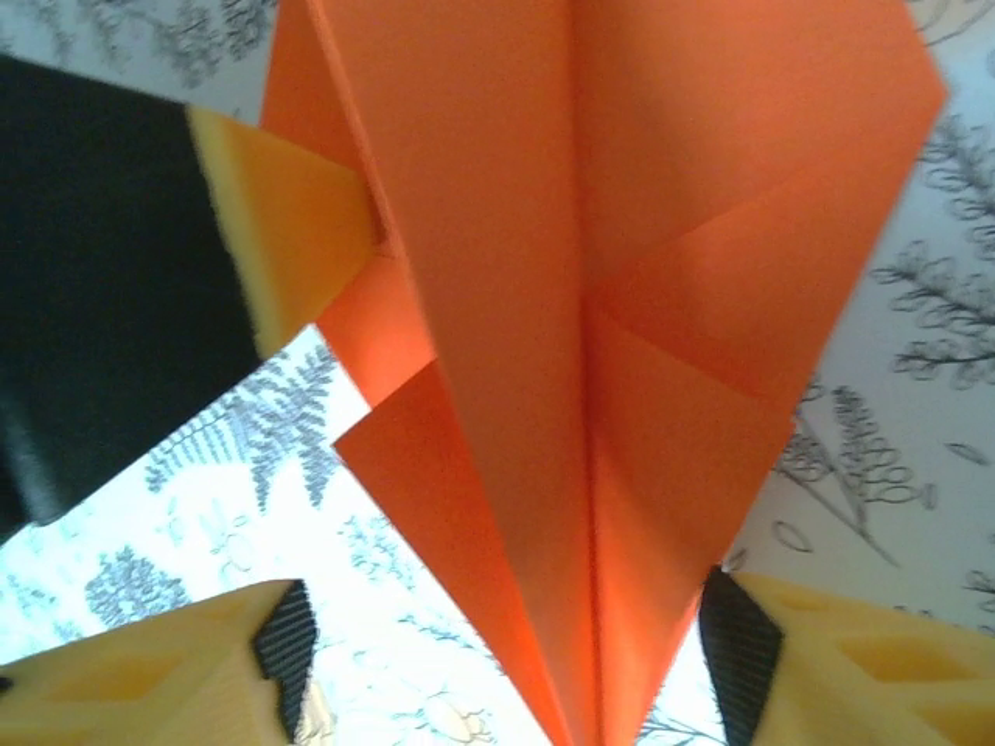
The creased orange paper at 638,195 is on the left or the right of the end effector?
right
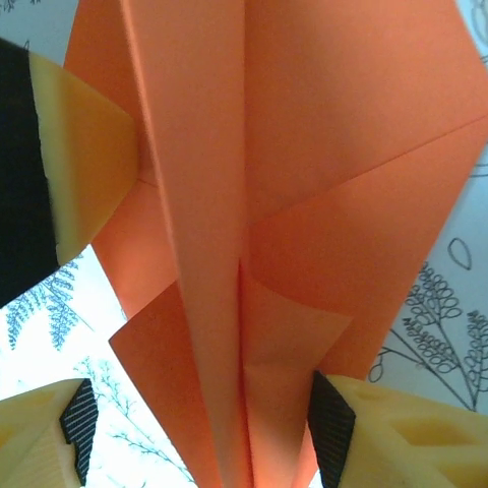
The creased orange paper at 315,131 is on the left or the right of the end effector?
right
